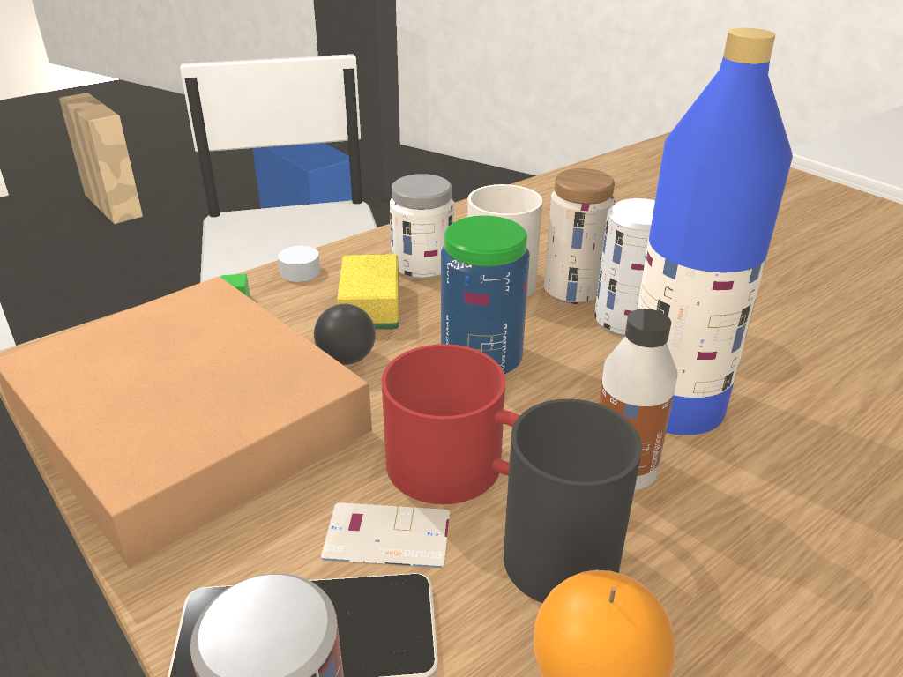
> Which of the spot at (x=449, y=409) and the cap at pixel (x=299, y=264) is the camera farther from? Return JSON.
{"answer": "cap at pixel (x=299, y=264)"}
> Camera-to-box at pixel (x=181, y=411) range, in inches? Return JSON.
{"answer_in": 23.5}
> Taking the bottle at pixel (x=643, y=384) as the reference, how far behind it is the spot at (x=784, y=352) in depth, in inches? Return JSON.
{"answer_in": 8.3}
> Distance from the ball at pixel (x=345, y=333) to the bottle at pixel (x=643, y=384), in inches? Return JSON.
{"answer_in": 10.9}
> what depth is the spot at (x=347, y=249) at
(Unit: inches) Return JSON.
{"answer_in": 36.5}
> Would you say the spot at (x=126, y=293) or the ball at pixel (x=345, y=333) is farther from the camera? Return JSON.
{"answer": "spot at (x=126, y=293)"}
